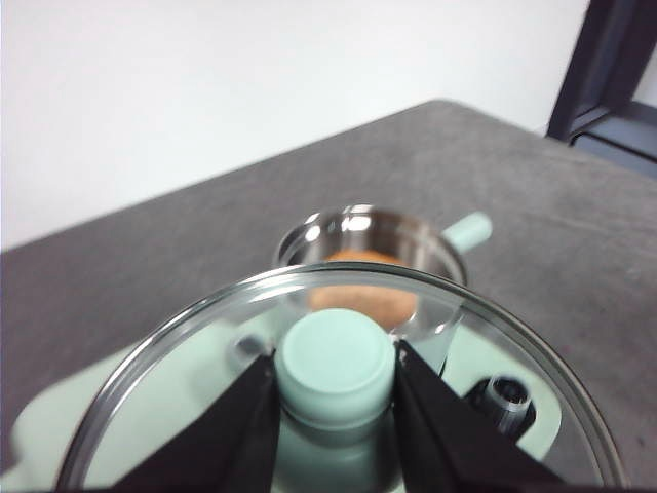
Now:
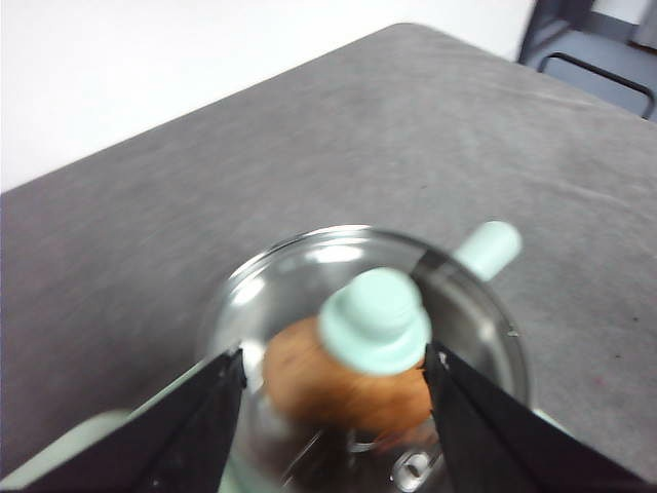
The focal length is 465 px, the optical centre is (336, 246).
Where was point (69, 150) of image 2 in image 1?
[183, 177]
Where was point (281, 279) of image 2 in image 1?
[327, 230]
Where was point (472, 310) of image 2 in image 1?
[446, 255]
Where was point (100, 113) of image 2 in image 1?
[207, 153]
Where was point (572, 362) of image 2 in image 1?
[544, 334]
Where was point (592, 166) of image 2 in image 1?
[583, 206]
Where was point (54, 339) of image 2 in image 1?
[172, 289]
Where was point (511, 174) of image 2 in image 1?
[513, 208]
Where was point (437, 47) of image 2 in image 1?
[463, 118]
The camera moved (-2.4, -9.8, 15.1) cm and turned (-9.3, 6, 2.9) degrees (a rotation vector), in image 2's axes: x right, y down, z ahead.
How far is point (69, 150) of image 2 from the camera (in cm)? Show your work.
Match in image 1: (183, 177)
Lens distortion: small
With the camera's turn undone = (183, 177) rotated by (9.3, -6, -2.9) degrees = (114, 102)
Disparity in y = 102 - 150 = -48 px
Pixels from centre = 102 - 246 = -144 px
Depth = (focal length * move down - pixels from centre * move ahead) / disparity = (465 * (-9.8) - (-144) * 15.1) / (-48) = (-4557 - (-2174.4)) / (-48) = -2382.6 / (-48) = 49.6 cm
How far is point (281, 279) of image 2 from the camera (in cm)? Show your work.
Match in image 1: (327, 230)
Lens distortion: small
With the camera's turn undone = (327, 230) rotated by (9.3, -6, -2.9) degrees = (275, 155)
Disparity in y = 155 - 279 = -124 px
Pixels from centre = 155 - 246 = -91 px
Depth = (focal length * move down - pixels from centre * move ahead) / disparity = (465 * (-9.8) - (-91) * 15.1) / (-124) = (-4557 - (-1374.1)) / (-124) = -3182.9 / (-124) = 25.7 cm
